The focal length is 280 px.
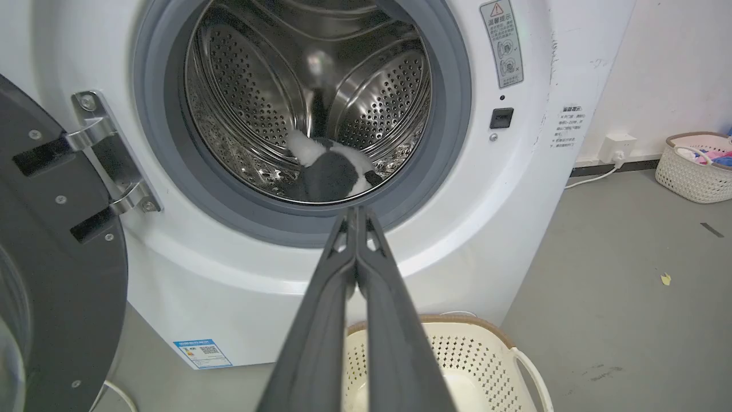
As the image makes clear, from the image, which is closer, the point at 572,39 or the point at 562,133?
the point at 572,39

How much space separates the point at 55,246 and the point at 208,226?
141 mm

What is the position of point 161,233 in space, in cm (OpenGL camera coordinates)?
(-25.1, -4.3, -35.1)

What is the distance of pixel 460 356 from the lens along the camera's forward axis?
50.3 centimetres

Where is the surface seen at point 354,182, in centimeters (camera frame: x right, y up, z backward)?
(-1.1, 2.9, -48.7)

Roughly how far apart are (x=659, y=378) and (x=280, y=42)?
99.5 centimetres

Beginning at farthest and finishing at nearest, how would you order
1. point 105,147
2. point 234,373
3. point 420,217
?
point 234,373 → point 420,217 → point 105,147

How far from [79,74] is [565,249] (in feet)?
3.26

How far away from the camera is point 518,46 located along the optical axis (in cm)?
25.7

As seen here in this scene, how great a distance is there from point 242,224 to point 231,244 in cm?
4.1

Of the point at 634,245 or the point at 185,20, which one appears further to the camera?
the point at 634,245

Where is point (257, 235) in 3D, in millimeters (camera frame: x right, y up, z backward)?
(-136, -47, -369)

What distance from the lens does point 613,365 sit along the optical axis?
51.7 centimetres

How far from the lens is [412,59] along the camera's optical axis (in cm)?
61.2

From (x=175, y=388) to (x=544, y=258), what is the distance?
35.44 inches

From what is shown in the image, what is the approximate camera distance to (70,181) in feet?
0.78

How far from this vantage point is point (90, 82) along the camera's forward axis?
0.25 m

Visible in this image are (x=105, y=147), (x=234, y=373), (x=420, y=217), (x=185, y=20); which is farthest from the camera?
(x=234, y=373)

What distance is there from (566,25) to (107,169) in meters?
0.47

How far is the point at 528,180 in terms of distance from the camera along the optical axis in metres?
0.33

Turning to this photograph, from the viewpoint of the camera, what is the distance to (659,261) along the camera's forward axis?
2.282ft

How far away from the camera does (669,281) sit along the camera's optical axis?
2.129ft

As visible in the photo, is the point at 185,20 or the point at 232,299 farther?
the point at 232,299
